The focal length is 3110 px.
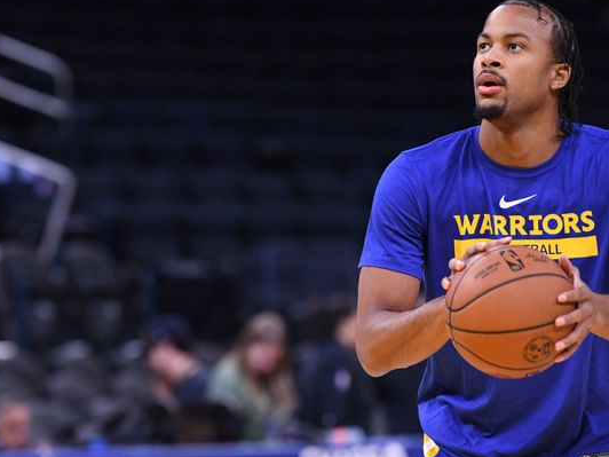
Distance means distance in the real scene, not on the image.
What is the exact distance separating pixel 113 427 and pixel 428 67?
20.2 meters

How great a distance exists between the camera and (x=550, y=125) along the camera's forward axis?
23.8ft

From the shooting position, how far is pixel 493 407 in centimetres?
705

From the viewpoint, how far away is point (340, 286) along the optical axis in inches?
1047

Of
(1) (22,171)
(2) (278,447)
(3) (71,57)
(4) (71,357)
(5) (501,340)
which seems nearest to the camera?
(5) (501,340)

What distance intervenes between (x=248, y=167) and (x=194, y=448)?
52.4 feet

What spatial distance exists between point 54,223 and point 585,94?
10191 millimetres

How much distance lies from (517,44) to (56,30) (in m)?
28.9

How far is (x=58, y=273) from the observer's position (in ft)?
87.6

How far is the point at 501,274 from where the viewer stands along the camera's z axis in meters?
6.30

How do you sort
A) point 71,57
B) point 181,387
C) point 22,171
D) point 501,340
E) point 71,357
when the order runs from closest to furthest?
point 501,340, point 181,387, point 71,357, point 22,171, point 71,57

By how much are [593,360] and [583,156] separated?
48 centimetres

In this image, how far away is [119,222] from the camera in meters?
28.8

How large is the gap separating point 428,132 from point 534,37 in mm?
25710

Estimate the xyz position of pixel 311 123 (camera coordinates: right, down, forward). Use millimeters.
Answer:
(81, -1142, 33709)

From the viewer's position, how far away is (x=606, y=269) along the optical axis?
715 cm

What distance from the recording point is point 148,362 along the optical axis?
20.4 m

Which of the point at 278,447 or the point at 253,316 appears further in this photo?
the point at 253,316

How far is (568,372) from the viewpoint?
23.1 feet

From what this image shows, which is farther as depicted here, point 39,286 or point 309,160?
point 309,160

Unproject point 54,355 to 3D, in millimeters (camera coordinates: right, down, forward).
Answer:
(-1984, 1008, 24691)

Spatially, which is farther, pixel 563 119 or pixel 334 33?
pixel 334 33

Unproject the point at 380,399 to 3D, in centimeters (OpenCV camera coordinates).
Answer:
(47, 106, 1926)
